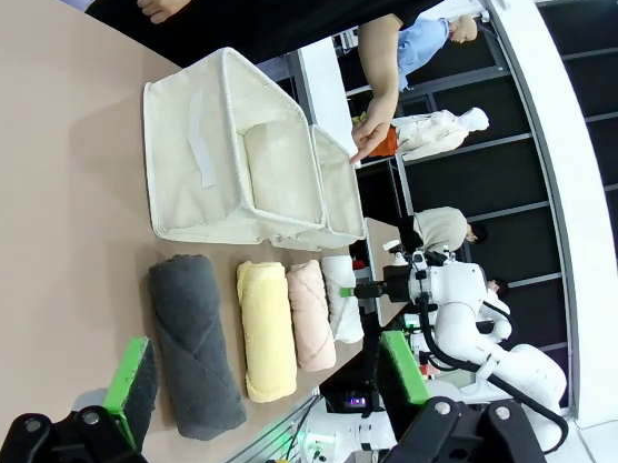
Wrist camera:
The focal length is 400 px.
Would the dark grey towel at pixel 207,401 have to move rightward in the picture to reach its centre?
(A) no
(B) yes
(B)
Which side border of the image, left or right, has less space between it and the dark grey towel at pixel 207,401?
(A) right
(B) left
(B)
